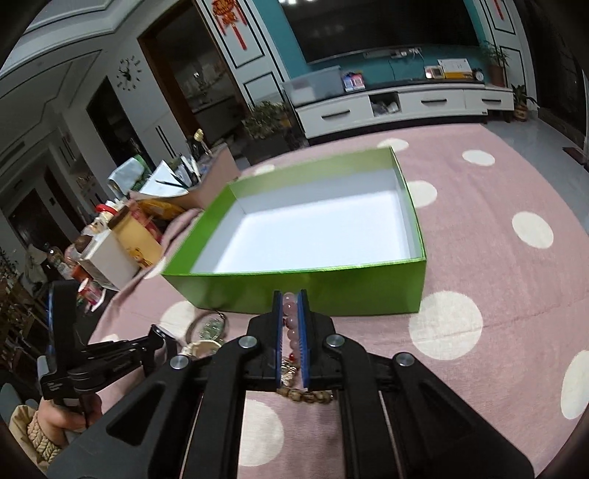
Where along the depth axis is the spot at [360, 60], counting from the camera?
The camera is 1.426 m from the spot at [360, 60].
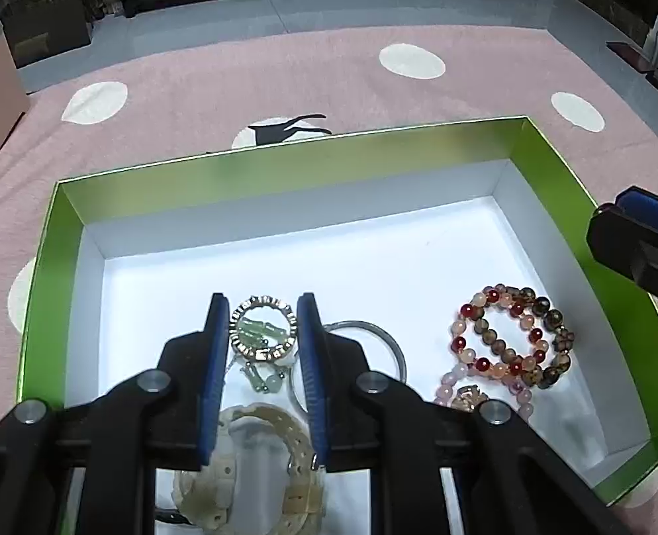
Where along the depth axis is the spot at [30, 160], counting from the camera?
The camera is 0.269 m from the spot at [30, 160].
